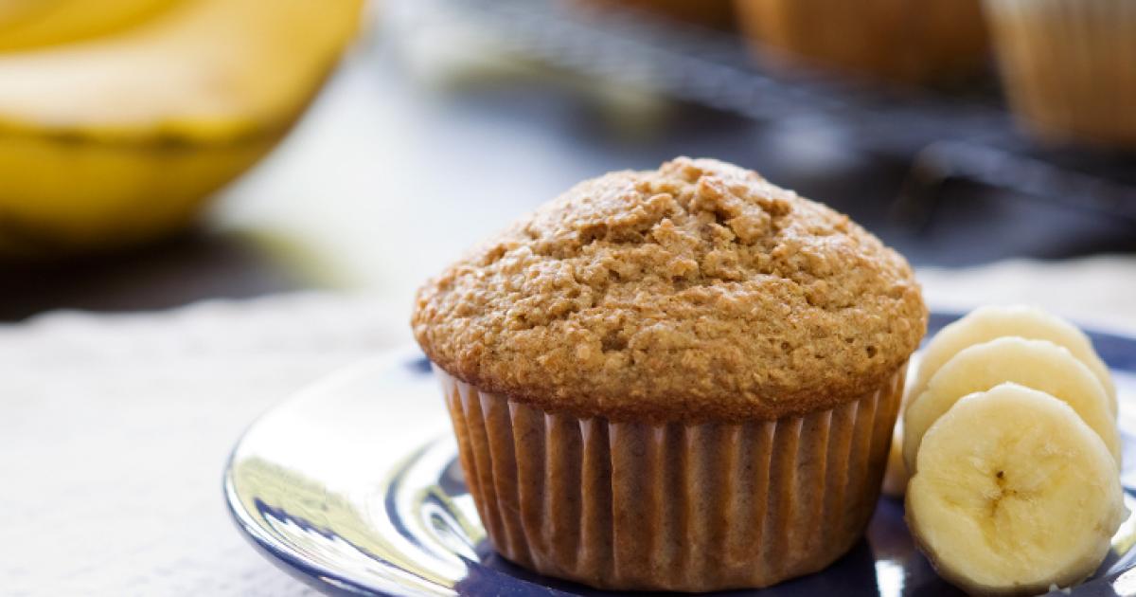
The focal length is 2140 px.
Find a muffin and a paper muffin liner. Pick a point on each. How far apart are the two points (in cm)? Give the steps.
Muffin: pixel (676, 376), depth ≈ 31.2 cm
Paper muffin liner: pixel (670, 489), depth ≈ 32.5 cm
Gap in the image plane ≈ 1.8 cm
Depth gap = 32.5 - 31.2 = 1.3 cm
Distance = √(gap in the image plane² + depth gap²) = √(1.8² + 1.3²) = 2.2 cm
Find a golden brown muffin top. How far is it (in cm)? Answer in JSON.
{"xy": [676, 303], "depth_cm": 31.8}
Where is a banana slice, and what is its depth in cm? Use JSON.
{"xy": [1015, 369], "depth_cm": 32.8}
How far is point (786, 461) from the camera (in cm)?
32.6
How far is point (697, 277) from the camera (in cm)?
32.4
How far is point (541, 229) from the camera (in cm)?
33.9
